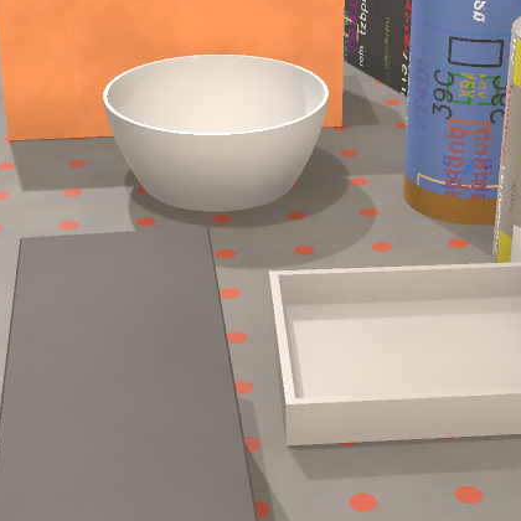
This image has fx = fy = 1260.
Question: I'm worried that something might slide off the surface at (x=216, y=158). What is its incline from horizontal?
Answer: Approximately 77 degrees

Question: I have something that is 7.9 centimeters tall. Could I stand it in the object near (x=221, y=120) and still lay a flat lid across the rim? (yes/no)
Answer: No

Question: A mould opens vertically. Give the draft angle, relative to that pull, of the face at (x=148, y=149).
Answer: Approximately 13 degrees

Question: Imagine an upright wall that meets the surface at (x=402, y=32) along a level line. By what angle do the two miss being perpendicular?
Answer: Approximately 90 degrees

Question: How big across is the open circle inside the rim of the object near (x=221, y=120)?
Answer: Approximately 11.6 centimeters

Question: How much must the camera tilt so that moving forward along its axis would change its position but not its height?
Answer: Approximately 28 degrees

